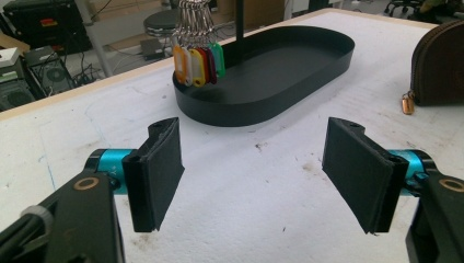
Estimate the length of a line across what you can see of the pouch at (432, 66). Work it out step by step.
Physical size ≈ 8.4 cm
Edges: (432, 29), (432, 105)
Size in the image = 105 − 29 = 76 px
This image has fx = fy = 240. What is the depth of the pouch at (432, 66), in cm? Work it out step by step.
Distance = focal length × physical size ÷ size in the image = 240 × 8.4 ÷ 76 = 26.5 cm
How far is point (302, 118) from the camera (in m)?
0.27
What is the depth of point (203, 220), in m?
0.18
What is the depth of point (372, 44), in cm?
42.8
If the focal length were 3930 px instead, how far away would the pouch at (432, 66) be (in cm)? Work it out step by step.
Distance = focal length × physical size ÷ size in the image = 3930 × 8.4 ÷ 76 = 434.4 cm
